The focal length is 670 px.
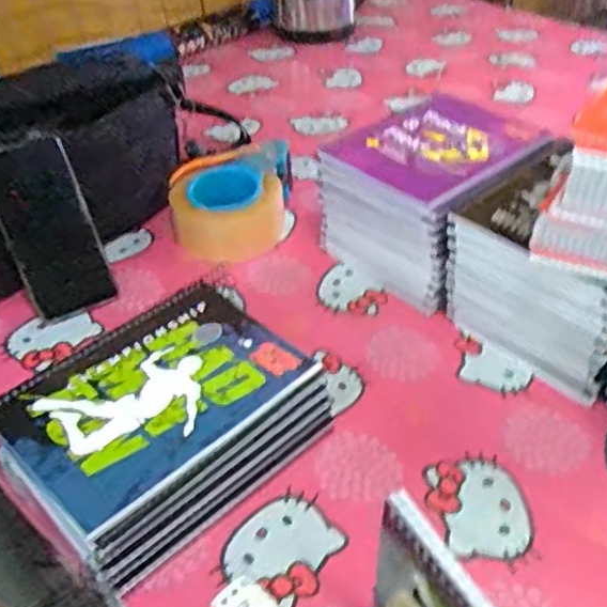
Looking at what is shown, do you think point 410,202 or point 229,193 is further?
point 229,193

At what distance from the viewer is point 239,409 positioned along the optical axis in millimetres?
488

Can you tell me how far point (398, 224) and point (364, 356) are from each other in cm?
12.7

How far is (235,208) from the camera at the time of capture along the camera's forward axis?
73.5 centimetres

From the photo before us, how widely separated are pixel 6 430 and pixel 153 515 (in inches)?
5.13

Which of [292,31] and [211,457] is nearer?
[211,457]

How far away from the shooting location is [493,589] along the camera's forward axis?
17.07 inches

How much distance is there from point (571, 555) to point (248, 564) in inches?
8.78

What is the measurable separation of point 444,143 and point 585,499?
0.368m

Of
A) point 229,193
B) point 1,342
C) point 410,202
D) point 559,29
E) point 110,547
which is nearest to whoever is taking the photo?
point 110,547

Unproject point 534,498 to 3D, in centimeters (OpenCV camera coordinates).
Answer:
(17.2, 14.5, 48.4)

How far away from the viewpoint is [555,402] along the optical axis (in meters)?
0.557

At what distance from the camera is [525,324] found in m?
0.578

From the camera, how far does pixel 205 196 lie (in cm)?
74.6

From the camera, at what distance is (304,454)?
0.528 m

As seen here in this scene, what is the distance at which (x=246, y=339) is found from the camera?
53.9cm

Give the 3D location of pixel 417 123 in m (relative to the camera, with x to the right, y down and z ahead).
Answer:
(0.122, -0.191, 0.708)

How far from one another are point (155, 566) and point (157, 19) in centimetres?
119.1

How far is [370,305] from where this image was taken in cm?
66.7

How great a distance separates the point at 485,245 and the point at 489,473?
19.1 centimetres

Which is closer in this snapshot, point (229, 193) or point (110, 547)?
point (110, 547)

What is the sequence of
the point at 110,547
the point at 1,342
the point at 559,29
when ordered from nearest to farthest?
the point at 110,547, the point at 1,342, the point at 559,29

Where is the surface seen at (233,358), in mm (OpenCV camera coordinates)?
(-53, 43, 527)
